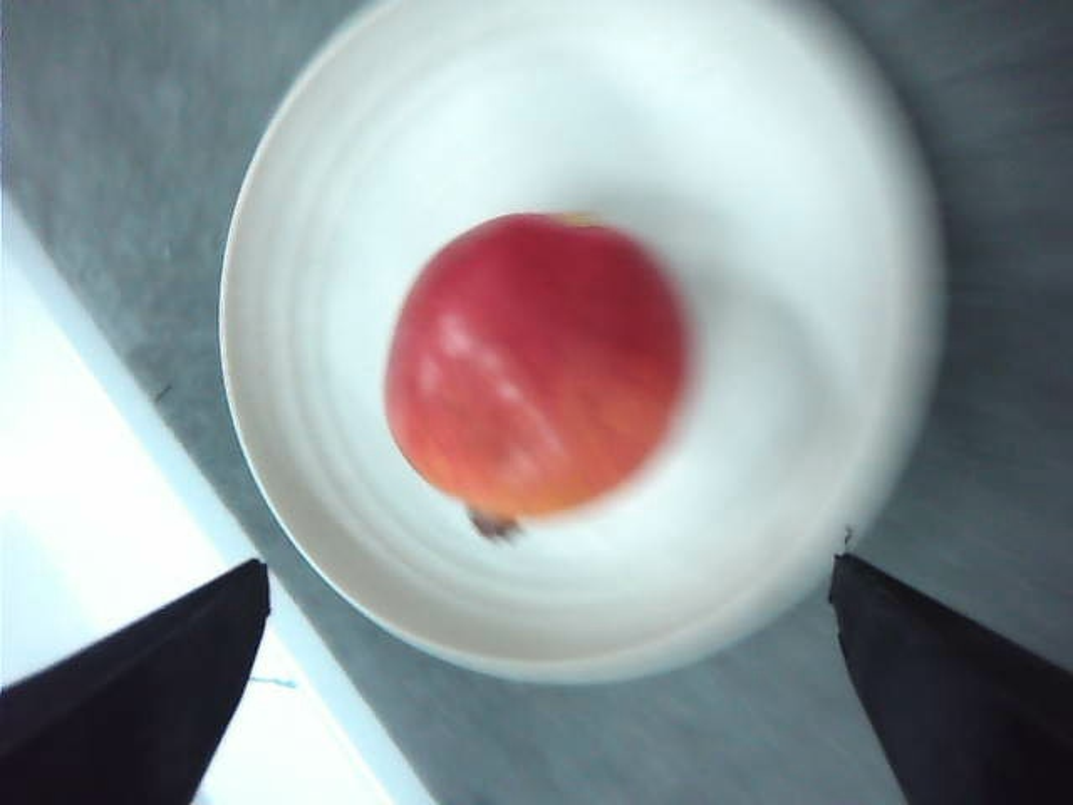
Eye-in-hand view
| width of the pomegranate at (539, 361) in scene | 7.3 centimeters |
